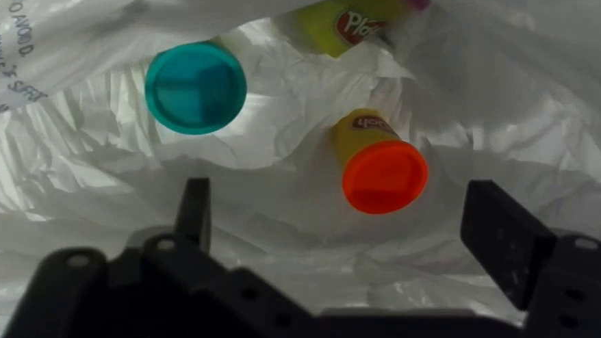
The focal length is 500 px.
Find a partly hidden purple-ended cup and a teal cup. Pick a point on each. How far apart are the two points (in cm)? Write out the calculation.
Partly hidden purple-ended cup: at (361, 16), depth ≈ 25.3 cm
Teal cup: at (196, 87), depth ≈ 25.2 cm
Difference in the image plane ≈ 9.0 cm
Depth difference = 25.3 - 25.2 = 0.1 cm
Distance = √(difference in the image plane² + depth difference²) = √(9.0² + 0.1²) = 9.0 cm
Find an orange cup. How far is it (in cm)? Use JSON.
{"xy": [378, 165], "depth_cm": 29.4}
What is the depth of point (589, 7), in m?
0.163
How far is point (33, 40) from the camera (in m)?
0.181
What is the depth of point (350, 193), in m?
0.300
